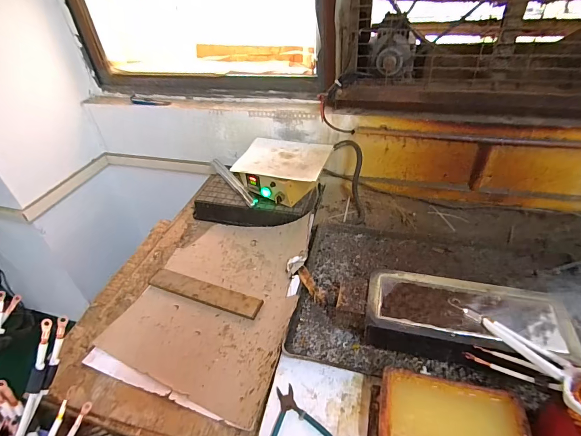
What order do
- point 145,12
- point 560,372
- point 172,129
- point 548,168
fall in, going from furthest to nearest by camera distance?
1. point 172,129
2. point 145,12
3. point 548,168
4. point 560,372

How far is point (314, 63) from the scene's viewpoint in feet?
3.28

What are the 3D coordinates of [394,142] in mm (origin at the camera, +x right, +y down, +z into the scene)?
(313, -226, 992)

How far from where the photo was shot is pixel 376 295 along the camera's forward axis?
641 mm

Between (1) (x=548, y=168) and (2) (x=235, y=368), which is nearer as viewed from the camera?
(2) (x=235, y=368)

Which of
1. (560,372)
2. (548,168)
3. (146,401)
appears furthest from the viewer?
(548,168)

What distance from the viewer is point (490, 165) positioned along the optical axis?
3.098 feet

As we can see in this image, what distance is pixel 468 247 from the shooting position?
0.84 m

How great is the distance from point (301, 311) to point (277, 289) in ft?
0.31

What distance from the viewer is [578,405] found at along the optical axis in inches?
15.83

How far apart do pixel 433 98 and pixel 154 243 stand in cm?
86.9

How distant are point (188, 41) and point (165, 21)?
8.9cm

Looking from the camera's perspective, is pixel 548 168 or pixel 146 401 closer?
pixel 146 401

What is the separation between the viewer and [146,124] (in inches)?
49.68

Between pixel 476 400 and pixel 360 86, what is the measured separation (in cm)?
77.4

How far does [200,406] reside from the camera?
61.2cm

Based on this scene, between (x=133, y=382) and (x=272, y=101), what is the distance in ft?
2.89

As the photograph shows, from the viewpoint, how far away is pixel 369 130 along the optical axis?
0.98 m

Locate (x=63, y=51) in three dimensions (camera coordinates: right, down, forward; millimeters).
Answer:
(-789, -581, 1153)

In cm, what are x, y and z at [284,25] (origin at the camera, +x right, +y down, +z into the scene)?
(-1.9, -56.6, 97.5)

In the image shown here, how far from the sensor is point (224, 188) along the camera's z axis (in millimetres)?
1059

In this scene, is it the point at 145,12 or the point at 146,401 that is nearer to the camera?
the point at 146,401

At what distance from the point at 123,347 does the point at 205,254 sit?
0.988 ft
